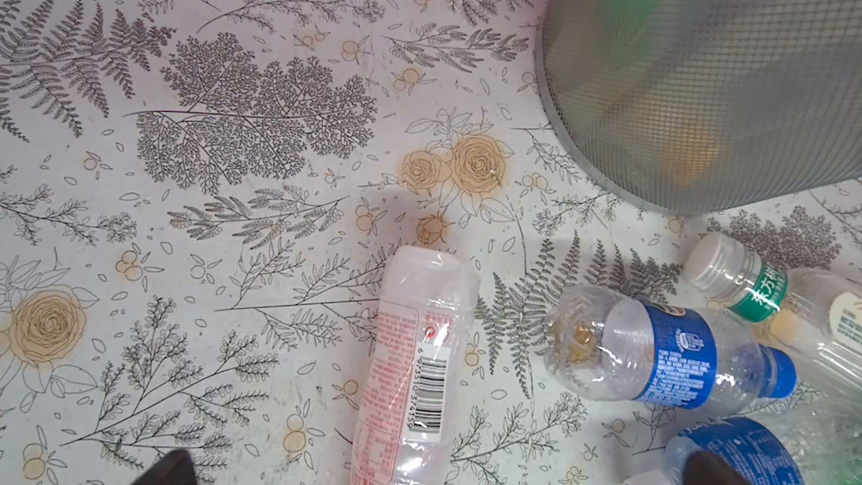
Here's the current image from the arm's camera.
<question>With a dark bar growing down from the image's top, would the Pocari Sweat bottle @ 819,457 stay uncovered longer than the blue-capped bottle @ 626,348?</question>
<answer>Yes</answer>
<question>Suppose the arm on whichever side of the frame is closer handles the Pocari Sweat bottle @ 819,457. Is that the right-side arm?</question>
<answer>Yes</answer>
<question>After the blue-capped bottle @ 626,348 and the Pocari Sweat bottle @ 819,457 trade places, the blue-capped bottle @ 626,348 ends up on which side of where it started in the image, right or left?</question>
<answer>Right</answer>
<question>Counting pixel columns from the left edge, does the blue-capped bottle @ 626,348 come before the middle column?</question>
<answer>No</answer>
